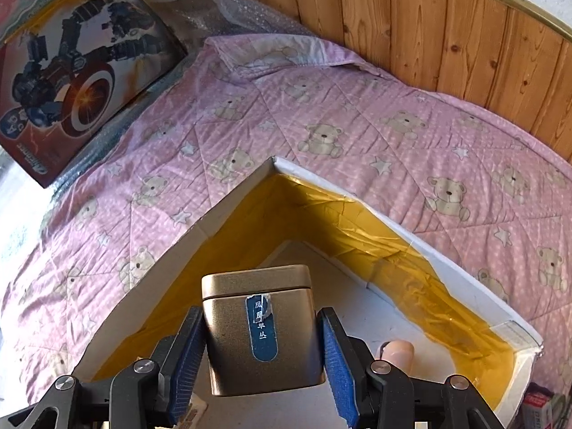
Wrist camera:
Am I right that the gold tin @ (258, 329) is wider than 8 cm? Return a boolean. false
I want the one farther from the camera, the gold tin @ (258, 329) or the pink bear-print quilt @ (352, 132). the pink bear-print quilt
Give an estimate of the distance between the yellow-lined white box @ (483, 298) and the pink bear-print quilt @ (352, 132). approx. 28.7 cm
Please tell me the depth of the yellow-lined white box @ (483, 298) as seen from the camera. approx. 11.8 cm
